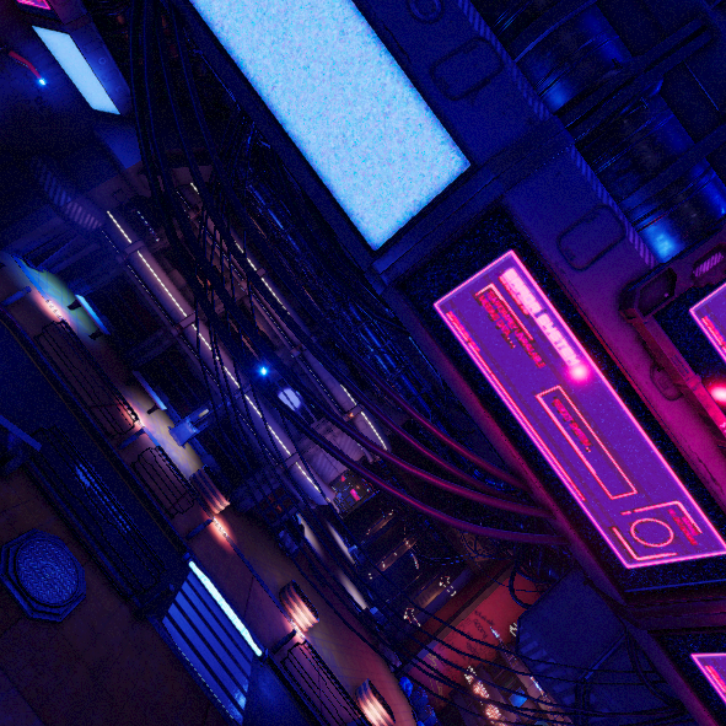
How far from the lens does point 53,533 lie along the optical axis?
9.52 meters

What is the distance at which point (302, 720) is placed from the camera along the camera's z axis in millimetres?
14688

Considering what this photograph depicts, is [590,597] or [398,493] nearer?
[398,493]

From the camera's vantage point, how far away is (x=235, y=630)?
570 inches

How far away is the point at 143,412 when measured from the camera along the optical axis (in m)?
19.4

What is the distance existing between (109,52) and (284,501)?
23.9m

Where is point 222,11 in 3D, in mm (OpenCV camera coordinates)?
(-1548, -3877, 4170)

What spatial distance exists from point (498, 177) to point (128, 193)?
22852mm

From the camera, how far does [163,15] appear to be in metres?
14.5

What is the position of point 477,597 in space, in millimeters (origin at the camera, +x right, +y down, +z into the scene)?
(8666, 17848, 30848)

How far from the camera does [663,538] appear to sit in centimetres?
434

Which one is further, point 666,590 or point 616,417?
point 666,590

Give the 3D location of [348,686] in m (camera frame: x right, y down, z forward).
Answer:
(-0.77, 16.11, 20.16)

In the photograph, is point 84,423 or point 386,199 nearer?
point 386,199

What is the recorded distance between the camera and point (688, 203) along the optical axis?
4.18 meters

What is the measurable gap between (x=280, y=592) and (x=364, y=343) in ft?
43.7

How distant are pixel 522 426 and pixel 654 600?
7.91ft

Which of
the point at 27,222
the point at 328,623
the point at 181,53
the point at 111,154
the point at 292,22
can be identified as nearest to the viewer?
the point at 292,22

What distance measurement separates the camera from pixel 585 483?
4.49m

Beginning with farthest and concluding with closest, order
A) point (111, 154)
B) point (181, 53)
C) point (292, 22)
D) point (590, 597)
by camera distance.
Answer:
point (111, 154)
point (590, 597)
point (181, 53)
point (292, 22)

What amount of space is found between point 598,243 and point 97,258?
26.1 metres

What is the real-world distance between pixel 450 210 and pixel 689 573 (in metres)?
4.60

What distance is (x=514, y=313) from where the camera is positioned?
13.4ft
